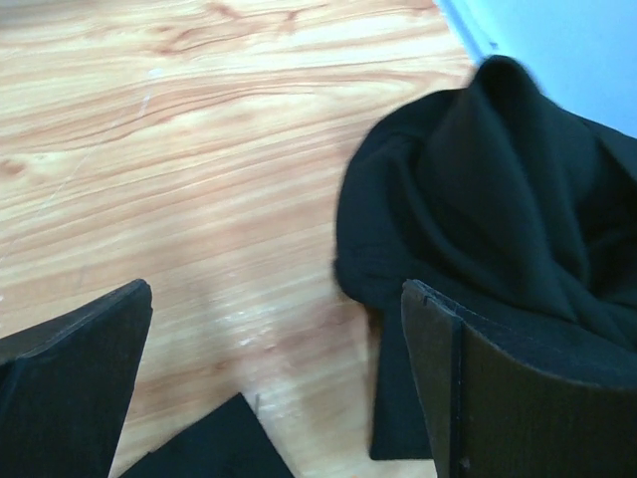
If you measured from the camera, would the point at (253,367) or the point at (569,35) be closer?
=> The point at (253,367) is in front.
So is the point at (357,453) further from the camera than 240 mm, would you say?
=> no
Work out how far the point at (287,395) is from the camera's viewpoint. No need to be exact.
=> The point at (287,395) sits about 177 mm away.
what is distance of the point at (520,194) to the camera
No need to be exact.
=> Roughly 146 mm from the viewpoint.
how far the point at (253,367) from the point at (520,194)
No need to be exact.
=> Best guess: 121 mm.
